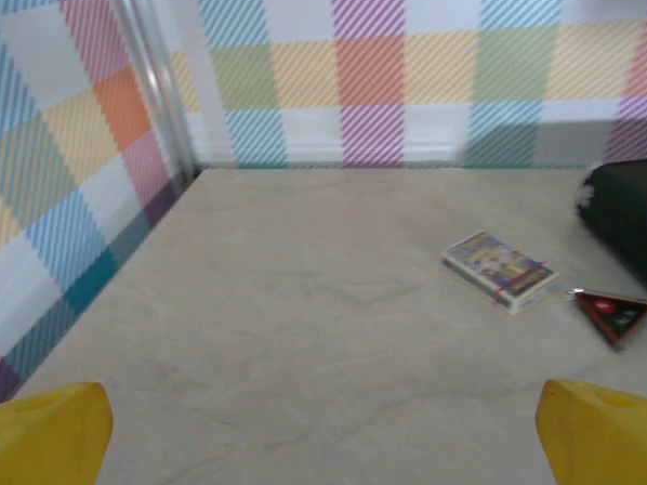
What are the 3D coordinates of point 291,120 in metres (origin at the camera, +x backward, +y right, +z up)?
(-0.620, -0.046, 0.178)

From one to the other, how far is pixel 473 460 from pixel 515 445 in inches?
1.20

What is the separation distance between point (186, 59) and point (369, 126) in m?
0.276

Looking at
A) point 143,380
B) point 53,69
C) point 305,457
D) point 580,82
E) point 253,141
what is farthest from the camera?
point 253,141

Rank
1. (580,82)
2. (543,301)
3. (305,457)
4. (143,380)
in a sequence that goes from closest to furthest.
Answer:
1. (305,457)
2. (143,380)
3. (543,301)
4. (580,82)

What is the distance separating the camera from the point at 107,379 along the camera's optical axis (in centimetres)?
35.2

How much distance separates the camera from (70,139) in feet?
1.553

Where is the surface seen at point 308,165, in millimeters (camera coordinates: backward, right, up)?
(-656, -22, 119)

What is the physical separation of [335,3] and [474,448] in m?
0.499

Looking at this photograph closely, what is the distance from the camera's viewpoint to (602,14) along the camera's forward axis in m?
0.475

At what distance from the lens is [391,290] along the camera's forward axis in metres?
0.403

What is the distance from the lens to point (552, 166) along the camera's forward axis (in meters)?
0.583

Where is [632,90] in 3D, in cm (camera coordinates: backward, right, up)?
(-51.2, 37.3, 18.4)

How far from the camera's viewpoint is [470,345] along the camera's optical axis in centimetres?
34.3

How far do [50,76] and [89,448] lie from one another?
1.584 feet

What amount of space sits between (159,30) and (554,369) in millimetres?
614

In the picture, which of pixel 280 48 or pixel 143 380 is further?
pixel 280 48

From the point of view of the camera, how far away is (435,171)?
1.890 feet

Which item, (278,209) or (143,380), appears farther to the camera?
(278,209)

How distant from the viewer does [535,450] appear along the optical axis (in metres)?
0.272

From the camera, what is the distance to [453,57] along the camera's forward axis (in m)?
0.529

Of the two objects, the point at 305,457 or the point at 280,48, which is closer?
the point at 305,457

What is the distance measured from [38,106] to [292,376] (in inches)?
14.82
